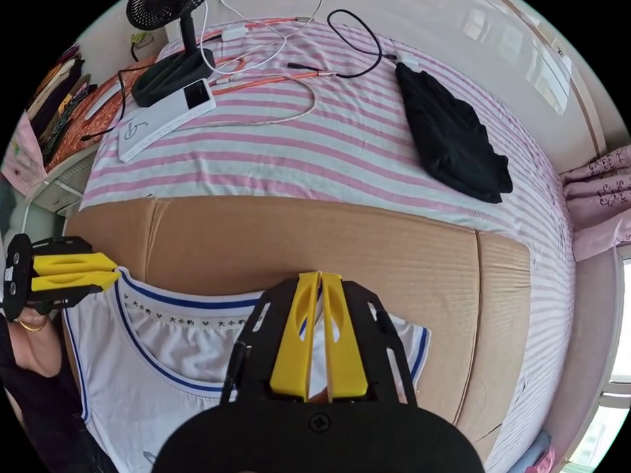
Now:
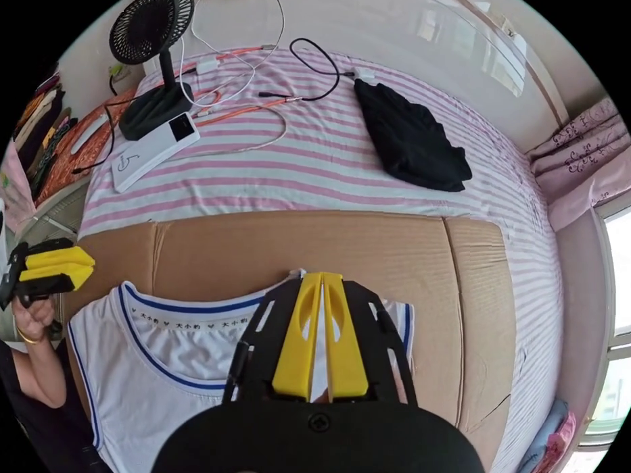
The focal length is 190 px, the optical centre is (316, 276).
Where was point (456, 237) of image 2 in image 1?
[486, 255]
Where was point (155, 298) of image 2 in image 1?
[149, 286]
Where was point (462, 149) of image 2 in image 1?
[505, 158]
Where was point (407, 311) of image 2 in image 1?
[423, 336]
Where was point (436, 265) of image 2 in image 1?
[461, 283]
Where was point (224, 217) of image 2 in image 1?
[231, 199]
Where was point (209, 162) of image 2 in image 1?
[223, 134]
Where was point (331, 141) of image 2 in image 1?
[364, 125]
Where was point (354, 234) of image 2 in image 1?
[379, 237]
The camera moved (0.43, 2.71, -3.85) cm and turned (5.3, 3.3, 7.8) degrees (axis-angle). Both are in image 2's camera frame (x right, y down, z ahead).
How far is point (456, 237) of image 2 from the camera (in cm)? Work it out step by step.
Match in image 1: (486, 255)
Lens distortion: too large to triangulate
Estimated depth: about 36.0 cm
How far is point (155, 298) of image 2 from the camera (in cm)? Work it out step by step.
Match in image 1: (149, 286)
Lens distortion: too large to triangulate
Estimated depth: about 21.4 cm
